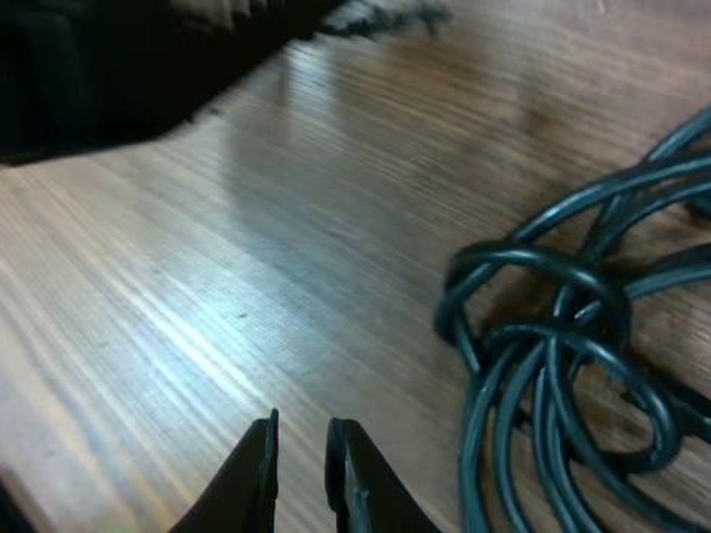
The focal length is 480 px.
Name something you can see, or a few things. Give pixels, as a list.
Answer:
- cables [550, 369]

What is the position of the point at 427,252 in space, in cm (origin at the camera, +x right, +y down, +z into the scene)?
(2.6, -0.5, 18.0)

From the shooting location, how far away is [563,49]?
15.6 cm

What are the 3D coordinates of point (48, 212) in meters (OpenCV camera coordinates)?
(-0.194, -0.034, 0.284)

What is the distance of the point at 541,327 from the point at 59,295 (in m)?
0.277

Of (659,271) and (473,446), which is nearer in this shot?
(659,271)

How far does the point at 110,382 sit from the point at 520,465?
22.1 cm

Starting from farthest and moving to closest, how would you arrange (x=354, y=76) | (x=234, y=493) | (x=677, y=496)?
1. (x=354, y=76)
2. (x=677, y=496)
3. (x=234, y=493)

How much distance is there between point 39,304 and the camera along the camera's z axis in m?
0.295

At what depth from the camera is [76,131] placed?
0.075 meters

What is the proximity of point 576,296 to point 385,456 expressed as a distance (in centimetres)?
10.0

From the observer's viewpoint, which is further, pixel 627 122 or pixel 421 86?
pixel 421 86

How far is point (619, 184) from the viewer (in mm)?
131

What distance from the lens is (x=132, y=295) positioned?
0.830 ft

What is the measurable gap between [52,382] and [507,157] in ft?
0.988

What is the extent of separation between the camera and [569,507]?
151 millimetres

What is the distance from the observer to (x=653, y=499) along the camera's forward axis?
14.7 cm

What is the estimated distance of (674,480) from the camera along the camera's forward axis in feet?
0.498
